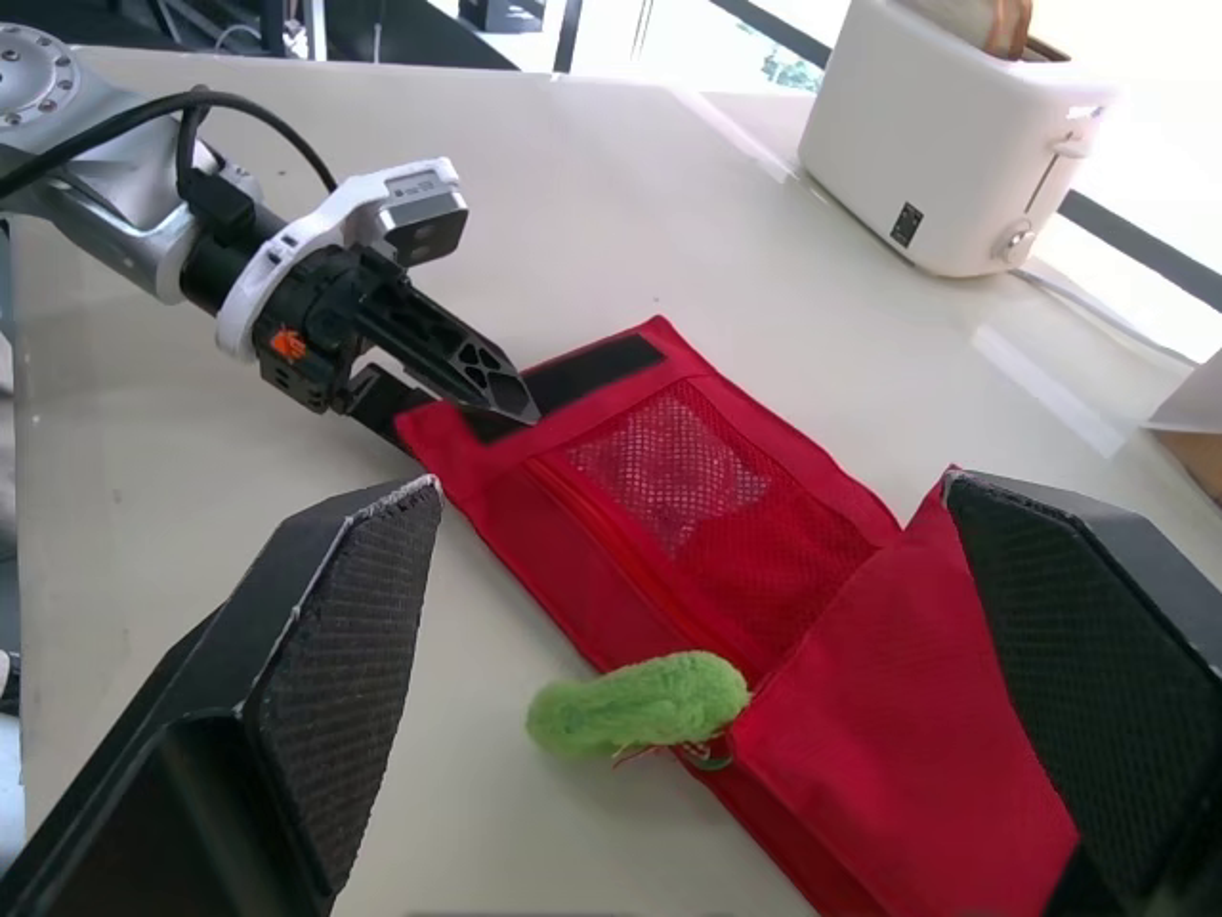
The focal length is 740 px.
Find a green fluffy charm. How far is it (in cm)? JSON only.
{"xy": [676, 698], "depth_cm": 22.8}
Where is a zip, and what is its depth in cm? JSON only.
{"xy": [575, 501], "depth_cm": 32.0}
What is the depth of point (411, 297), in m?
0.284
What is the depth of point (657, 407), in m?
0.382
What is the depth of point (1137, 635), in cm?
6.5
